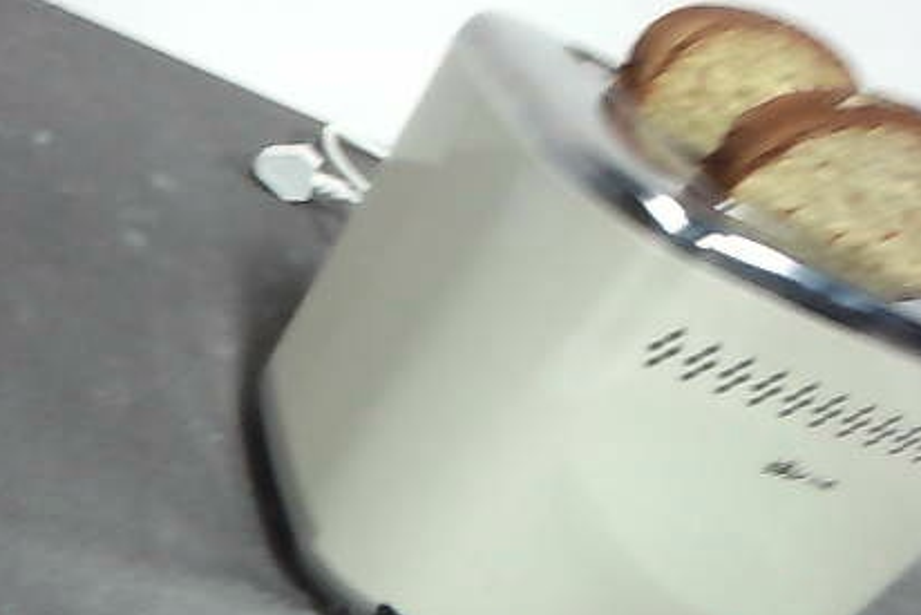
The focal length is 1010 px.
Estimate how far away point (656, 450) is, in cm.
30.5
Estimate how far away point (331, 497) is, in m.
0.34
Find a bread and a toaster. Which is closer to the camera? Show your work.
Bread: pixel (709, 63), depth ≈ 34.7 cm
Toaster: pixel (595, 432), depth ≈ 29.6 cm
Compare the depths: 29.6 < 34.7
Closer: toaster
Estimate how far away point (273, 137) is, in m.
0.70
